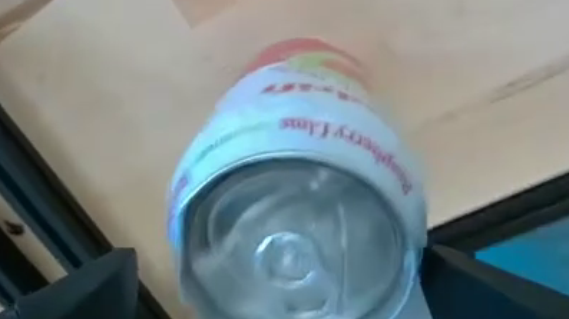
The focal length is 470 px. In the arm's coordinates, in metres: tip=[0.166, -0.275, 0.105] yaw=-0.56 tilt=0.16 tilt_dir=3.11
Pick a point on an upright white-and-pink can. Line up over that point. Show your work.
Upright white-and-pink can: at (297, 213)
Going straight down, the gripper lands at: (283, 269)
Offset right in the picture ≈ 0.002 m
Offset up in the picture ≈ 0.015 m
Picture right, in the arm's axes = (cos(yaw), sin(yaw)) = (cos(-0.56), sin(-0.56)) = (0.847, -0.531)
Picture up, in the arm's axes = (-sin(yaw), cos(yaw)) = (0.531, 0.847)
Move = offset right · picture right + offset up · picture up = 0.002 · (0.847, -0.531) + 0.015 · (0.531, 0.847) = (0.010, 0.012) m
Goal = tip + move = (0.166, -0.275) + (0.010, 0.012) = (0.176, -0.263) m
Length of the move = √(0.010² + 0.012²) = 0.016 m
Already lined up (within 0.02 m)? 0.016 < 0.02, so yes
